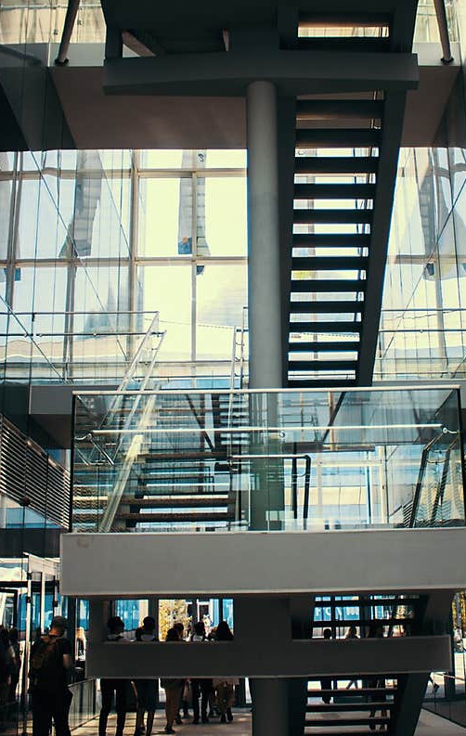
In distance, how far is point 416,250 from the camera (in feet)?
64.0

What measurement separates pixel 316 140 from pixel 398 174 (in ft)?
32.8

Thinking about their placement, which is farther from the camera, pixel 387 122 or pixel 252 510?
pixel 387 122

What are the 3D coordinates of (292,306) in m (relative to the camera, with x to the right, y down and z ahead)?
(0.94, -0.95, 14.80)

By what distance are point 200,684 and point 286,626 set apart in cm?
1004

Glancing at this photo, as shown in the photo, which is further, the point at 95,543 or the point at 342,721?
the point at 342,721

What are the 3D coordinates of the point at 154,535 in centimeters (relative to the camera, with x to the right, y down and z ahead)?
(-64, 136, 780)

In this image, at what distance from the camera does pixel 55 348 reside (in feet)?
52.0

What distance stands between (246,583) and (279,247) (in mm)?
6379

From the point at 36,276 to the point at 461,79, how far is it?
7.43m

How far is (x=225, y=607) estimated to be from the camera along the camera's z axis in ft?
74.4

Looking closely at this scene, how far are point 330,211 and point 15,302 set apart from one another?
180 inches

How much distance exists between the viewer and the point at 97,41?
15810 mm

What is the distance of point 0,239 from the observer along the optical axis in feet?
42.3

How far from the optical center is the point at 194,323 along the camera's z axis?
96.5ft

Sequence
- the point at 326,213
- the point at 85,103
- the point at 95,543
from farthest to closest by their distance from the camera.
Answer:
the point at 85,103
the point at 326,213
the point at 95,543

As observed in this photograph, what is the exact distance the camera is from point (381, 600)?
9.64 metres

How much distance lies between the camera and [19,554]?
1390 centimetres

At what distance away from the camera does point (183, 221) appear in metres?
30.4

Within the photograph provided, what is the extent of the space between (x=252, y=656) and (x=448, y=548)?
2147 mm

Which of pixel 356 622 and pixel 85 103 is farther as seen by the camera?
pixel 85 103

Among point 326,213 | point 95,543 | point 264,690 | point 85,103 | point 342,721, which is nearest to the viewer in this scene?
point 95,543

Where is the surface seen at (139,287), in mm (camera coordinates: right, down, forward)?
(-2857, -2486, 29579)
